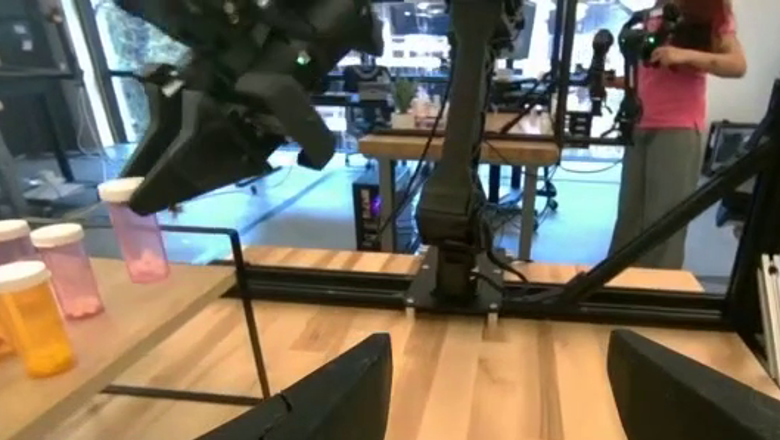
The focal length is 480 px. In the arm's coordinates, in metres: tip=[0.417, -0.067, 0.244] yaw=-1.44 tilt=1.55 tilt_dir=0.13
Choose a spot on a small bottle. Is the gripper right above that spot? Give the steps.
Small bottle: at (56, 238)
Spot straight below the gripper: below the picture
Offset right in the picture ~ -0.264 m
Offset up in the picture ~ 0.193 m
Picture right, in the arm's axes = (cos(yaw), sin(yaw)) = (cos(-1.44), sin(-1.44)) = (0.130, -0.991)
Picture up, in the arm's axes = (-sin(yaw), cos(yaw)) = (0.991, 0.130)
Move = offset right * picture right + offset up * picture up = -0.264 * (0.130, -0.991) + 0.193 * (0.991, 0.130) = (0.157, 0.287) m
Target = tip + move = (0.417, -0.067) + (0.157, 0.287) = (0.574, 0.220) m
Length of the move = sqrt(0.157**2 + 0.287**2) = 0.327 m
Lined up (within 0.02 m)? 0.327 >= 0.02, so no
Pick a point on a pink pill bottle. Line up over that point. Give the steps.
Pink pill bottle: at (137, 234)
Spot straight below the gripper: below the picture
Offset right in the picture ~ -0.221 m
Offset up in the picture ~ 0.208 m
Picture right, in the arm's axes = (cos(yaw), sin(yaw)) = (cos(-1.44), sin(-1.44)) = (0.130, -0.991)
Picture up, in the arm's axes = (-sin(yaw), cos(yaw)) = (0.991, 0.130)
Move = offset right * picture right + offset up * picture up = -0.221 * (0.130, -0.991) + 0.208 * (0.991, 0.130) = (0.177, 0.246) m
Target = tip + move = (0.417, -0.067) + (0.177, 0.246) = (0.594, 0.179) m
Length of the move = sqrt(0.177**2 + 0.246**2) = 0.303 m
Already lined up (within 0.02 m)? 0.303 >= 0.02, so no
